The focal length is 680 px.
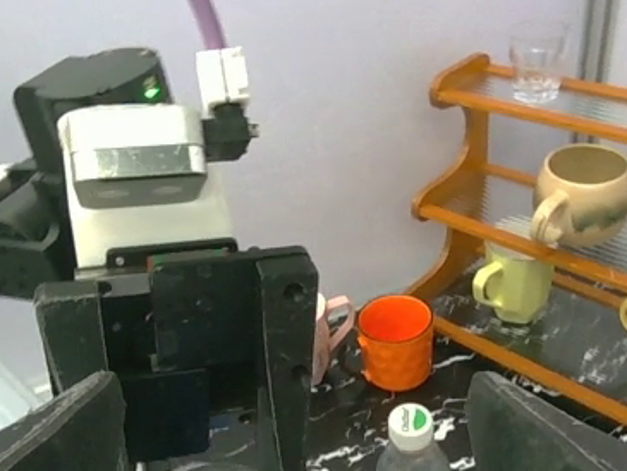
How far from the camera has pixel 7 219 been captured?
33.9 centimetres

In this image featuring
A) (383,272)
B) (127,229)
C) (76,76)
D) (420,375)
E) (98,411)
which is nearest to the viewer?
(98,411)

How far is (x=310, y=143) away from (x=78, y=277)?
2.093 ft

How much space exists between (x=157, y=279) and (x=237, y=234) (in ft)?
2.124

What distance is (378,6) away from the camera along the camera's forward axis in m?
0.808

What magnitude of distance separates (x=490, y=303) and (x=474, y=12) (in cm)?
35.7

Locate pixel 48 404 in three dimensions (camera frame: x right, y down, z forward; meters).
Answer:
(-0.047, 0.030, 0.117)

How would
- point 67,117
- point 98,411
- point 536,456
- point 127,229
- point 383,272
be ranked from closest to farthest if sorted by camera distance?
point 536,456, point 98,411, point 67,117, point 127,229, point 383,272

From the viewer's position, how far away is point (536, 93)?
0.750m

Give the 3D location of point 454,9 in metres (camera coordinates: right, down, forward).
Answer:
(0.170, -0.271, 0.842)

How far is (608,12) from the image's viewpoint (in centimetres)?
89.2

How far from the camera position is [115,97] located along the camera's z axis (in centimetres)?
27.4

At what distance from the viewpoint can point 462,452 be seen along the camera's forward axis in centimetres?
71.9

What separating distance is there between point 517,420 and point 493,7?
831mm

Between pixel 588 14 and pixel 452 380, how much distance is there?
19.92 inches

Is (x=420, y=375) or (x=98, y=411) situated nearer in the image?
(x=98, y=411)

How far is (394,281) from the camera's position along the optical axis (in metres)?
1.019

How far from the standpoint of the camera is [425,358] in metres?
0.788

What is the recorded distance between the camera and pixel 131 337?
0.863 feet

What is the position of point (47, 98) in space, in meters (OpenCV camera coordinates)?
(-0.110, -0.056, 0.279)

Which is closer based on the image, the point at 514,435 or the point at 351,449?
the point at 514,435

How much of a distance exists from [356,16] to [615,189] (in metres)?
0.349

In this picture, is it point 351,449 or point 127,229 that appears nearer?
point 127,229
